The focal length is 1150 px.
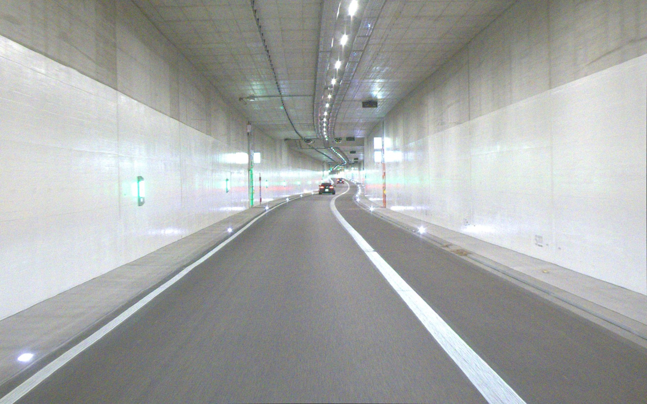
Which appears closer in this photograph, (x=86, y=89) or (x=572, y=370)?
(x=572, y=370)

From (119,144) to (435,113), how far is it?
22966 millimetres

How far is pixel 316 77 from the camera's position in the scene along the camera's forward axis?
131 feet

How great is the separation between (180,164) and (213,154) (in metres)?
8.39

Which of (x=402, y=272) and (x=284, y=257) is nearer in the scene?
(x=402, y=272)

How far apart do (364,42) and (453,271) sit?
10.6 metres

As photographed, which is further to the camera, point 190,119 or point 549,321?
point 190,119

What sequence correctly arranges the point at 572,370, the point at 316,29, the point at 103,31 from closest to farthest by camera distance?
the point at 572,370, the point at 103,31, the point at 316,29

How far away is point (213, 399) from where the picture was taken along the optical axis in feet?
25.9

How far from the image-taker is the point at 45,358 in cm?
948

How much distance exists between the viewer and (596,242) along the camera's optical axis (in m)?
17.6

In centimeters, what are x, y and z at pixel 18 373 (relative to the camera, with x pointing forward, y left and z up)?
(871, 228, -132)

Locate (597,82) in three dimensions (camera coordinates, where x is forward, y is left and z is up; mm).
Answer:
(17266, -4129, 1711)

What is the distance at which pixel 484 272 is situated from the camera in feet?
61.7

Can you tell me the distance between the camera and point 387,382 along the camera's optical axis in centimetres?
855

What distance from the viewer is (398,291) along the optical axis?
1564cm

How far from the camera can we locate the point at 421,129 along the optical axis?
150 ft

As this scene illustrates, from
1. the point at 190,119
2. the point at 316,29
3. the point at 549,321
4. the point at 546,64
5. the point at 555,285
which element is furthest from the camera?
the point at 190,119

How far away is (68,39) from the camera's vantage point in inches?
600

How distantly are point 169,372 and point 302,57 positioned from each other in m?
24.6

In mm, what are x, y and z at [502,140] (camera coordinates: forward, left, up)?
(26352, -4144, 1298)

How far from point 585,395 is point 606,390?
332 millimetres

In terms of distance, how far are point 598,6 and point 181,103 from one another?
1343 cm
